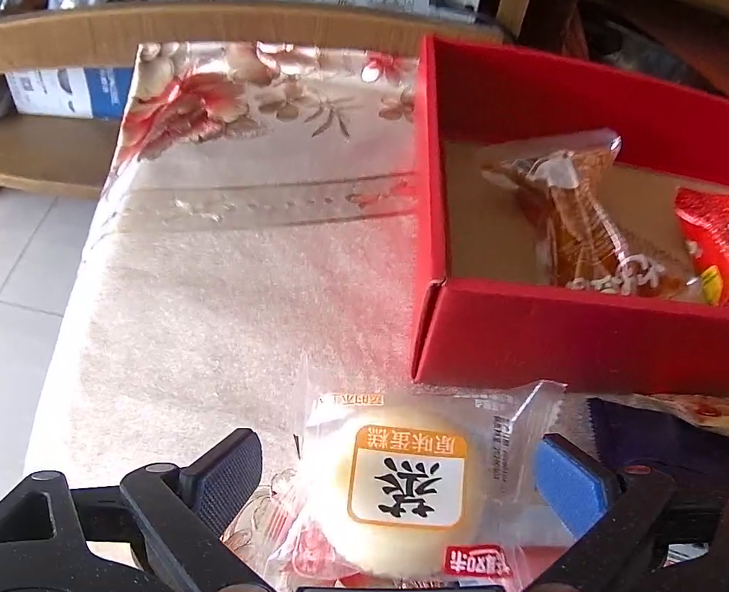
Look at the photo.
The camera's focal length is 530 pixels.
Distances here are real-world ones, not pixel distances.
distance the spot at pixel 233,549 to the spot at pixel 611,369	165 mm
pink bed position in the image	not in the image
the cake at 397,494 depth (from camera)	151 mm
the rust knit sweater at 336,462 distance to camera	not in frame
